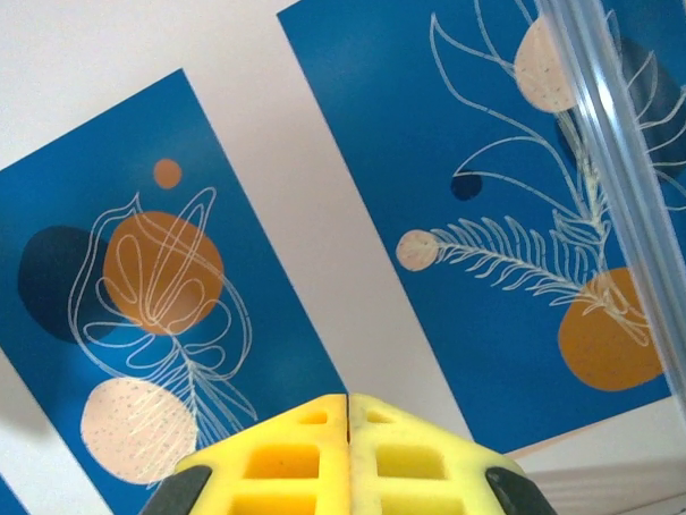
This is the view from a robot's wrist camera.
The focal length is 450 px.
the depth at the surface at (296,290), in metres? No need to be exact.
Approx. 0.56 m
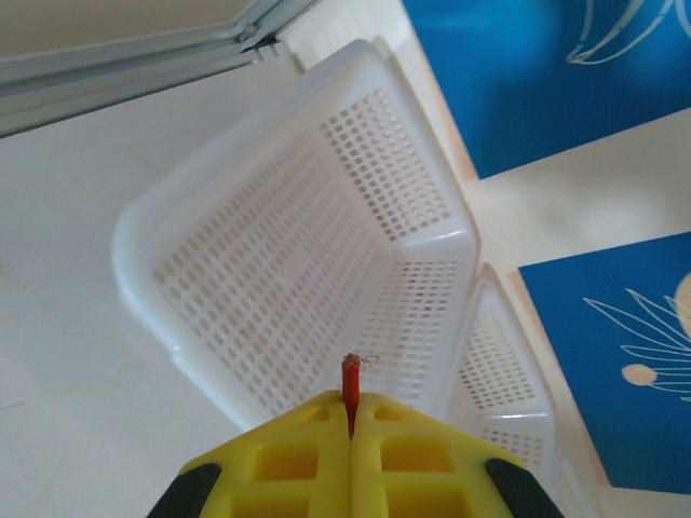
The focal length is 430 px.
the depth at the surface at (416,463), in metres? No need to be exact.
Approx. 0.07 m
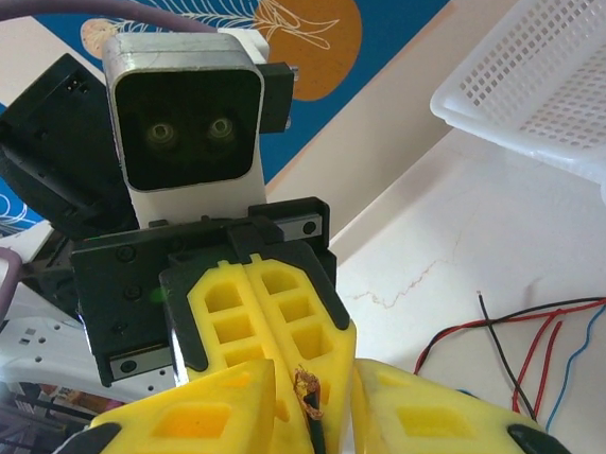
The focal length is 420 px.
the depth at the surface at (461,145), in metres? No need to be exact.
Approx. 0.60 m
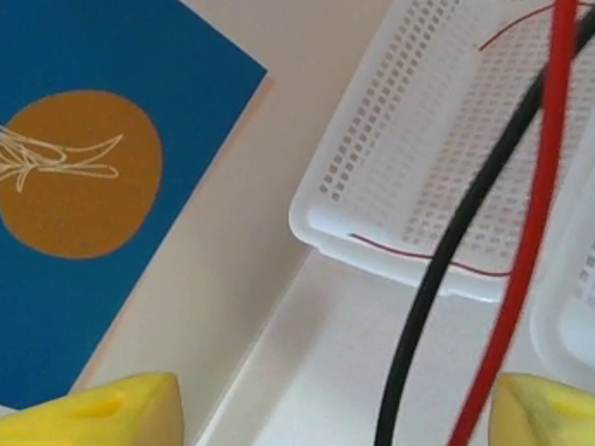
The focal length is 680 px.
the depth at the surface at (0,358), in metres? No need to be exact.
Approx. 0.65 m
